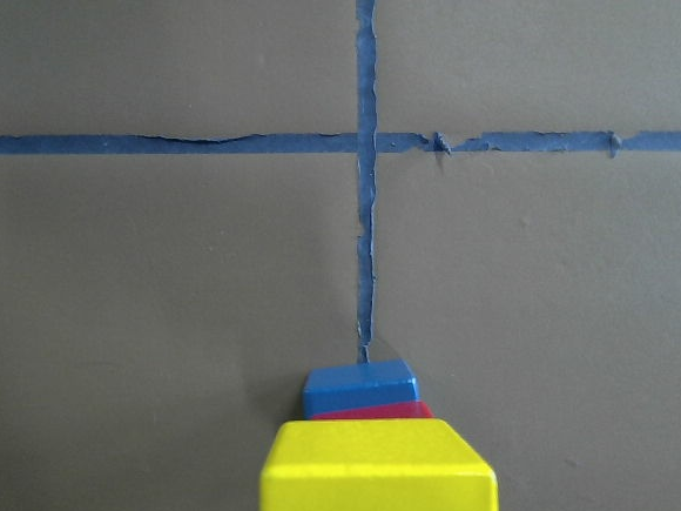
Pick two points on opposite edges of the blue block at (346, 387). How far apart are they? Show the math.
Physical size ≈ 4.9 cm
Endpoints: (303, 395), (414, 376)
Size in pixels = sqrt((414 - 303)^2 + (395 - 376)^2) = 113 px
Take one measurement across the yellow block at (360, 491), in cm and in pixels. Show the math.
Physical size ≈ 5.2 cm
Endpoints: (261, 491), (497, 491)
Size in pixels = 497 - 261 = 236 px
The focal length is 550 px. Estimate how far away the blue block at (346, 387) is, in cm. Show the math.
Depth = focal length * physical size / size in pixels = 550 * 4.9 / 113 = 23.8 cm
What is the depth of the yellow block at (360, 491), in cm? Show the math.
Depth = focal length * physical size / size in pixels = 550 * 5.2 / 236 = 12.1 cm
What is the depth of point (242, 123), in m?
0.283
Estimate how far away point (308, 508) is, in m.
0.121
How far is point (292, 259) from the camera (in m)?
0.285
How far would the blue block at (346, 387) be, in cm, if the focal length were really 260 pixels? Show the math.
Depth = focal length * physical size / size in pixels = 260 * 4.9 / 113 = 11.3 cm
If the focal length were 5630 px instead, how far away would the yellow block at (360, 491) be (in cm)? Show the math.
Depth = focal length * physical size / size in pixels = 5630 * 5.2 / 236 = 124.1 cm
